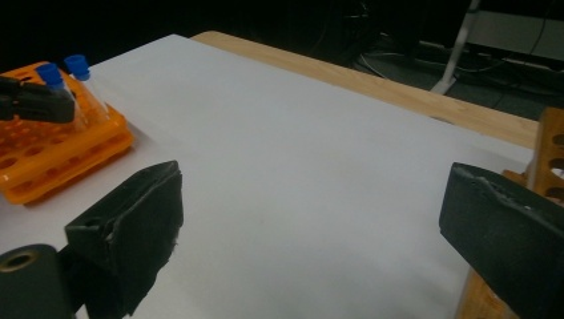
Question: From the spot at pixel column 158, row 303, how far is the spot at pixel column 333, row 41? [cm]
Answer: 161.2 centimeters

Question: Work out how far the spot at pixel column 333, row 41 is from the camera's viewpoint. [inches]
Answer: 62.5 inches

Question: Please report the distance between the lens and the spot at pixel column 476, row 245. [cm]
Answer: 7.5 centimeters

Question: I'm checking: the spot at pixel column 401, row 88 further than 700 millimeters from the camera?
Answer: no

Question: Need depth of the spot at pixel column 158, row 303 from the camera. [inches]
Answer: 8.4 inches

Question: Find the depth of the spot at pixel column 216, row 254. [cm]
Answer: 24.0 centimeters

